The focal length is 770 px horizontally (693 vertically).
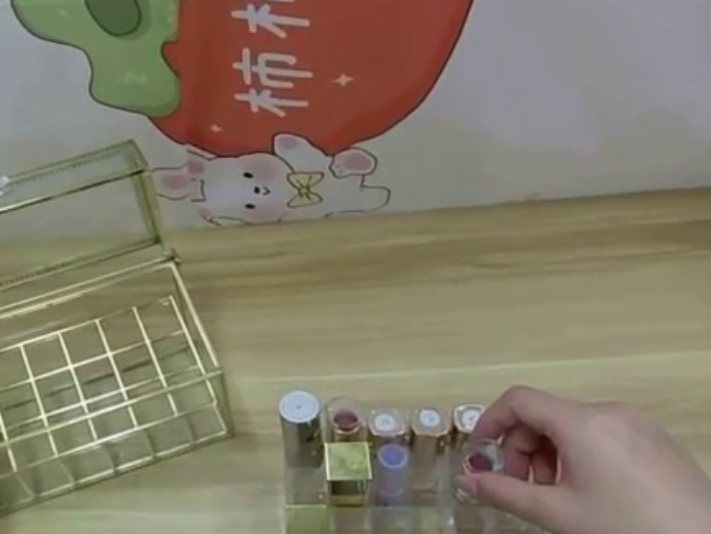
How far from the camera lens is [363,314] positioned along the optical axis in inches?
25.12

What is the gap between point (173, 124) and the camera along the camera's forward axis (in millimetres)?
578

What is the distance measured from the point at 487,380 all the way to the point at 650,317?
5.50 inches

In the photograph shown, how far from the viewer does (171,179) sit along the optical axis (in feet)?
2.085

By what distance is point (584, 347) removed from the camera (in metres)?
0.601

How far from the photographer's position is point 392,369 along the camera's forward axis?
0.585 m

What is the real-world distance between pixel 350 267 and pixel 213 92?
0.203m

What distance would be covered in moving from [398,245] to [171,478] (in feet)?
0.964

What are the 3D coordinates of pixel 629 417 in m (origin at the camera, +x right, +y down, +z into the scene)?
(0.126, 0.079, 0.402)

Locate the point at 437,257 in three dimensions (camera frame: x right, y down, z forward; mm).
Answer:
(66, -9, 679)

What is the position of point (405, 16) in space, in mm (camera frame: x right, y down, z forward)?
(31, -183, 522)

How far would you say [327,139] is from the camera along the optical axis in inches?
24.24

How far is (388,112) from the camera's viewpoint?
59.9cm

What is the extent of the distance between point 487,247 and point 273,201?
185 mm

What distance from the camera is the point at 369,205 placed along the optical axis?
70.1 cm

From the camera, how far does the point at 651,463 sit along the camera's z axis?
15.04 inches

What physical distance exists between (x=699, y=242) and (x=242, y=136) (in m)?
0.378
